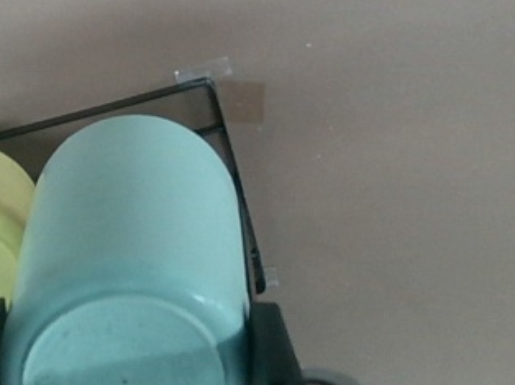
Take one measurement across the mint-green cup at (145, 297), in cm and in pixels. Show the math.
True size ~ 5.4 cm
Edges: (13, 295), (248, 300)
Size in the image = sqrt((248 - 13)**2 + (300 - 295)**2) = 235 px
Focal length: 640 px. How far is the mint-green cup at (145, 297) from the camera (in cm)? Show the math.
Distance = focal length * true size / size in the image = 640 * 5.4 / 235 = 14.7 cm
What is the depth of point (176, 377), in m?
0.138
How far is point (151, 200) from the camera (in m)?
0.163
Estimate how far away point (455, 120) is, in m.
0.350
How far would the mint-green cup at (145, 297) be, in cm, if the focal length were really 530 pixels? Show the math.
Distance = focal length * true size / size in the image = 530 * 5.4 / 235 = 12.2 cm
